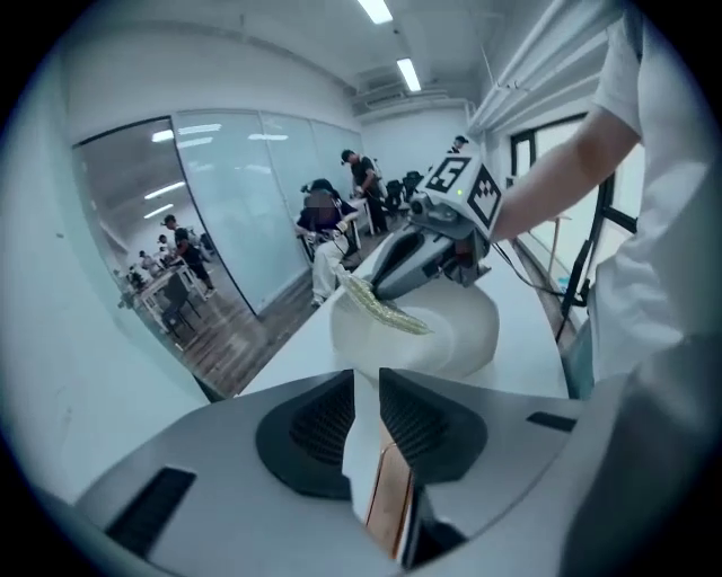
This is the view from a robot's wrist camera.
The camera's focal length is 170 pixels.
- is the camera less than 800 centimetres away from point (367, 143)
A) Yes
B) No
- A
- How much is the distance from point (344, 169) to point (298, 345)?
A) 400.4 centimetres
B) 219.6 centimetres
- A
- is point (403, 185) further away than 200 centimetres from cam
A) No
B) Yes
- B
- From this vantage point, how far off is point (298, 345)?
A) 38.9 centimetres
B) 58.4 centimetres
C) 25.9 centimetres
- A
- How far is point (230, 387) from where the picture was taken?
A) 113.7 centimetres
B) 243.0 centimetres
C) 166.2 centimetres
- A
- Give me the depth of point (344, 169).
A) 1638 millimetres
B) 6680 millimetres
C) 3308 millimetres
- C
